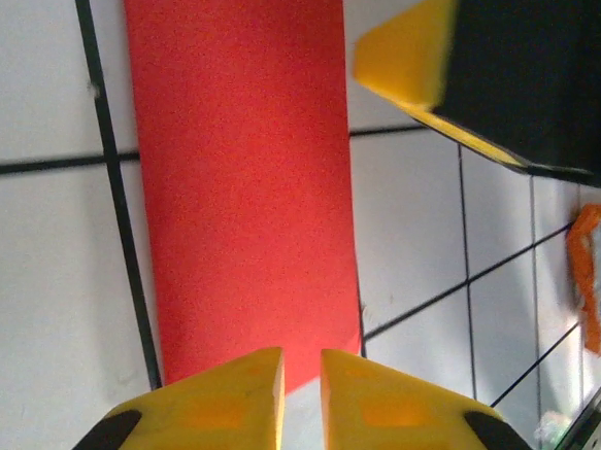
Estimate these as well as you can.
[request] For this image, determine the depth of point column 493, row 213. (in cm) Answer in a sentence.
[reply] The depth is 27.9 cm.
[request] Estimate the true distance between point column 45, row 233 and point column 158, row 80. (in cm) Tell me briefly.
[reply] Just about 5.9 cm.
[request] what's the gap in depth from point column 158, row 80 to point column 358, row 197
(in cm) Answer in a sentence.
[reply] I'd say 6.2 cm.
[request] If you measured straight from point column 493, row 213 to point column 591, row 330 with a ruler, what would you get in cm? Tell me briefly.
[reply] Roughly 19.5 cm in a straight line.
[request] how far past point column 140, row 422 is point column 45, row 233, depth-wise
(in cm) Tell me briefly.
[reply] Around 5.5 cm, I think.
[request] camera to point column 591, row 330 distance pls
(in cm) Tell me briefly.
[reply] Looks like 37.5 cm.
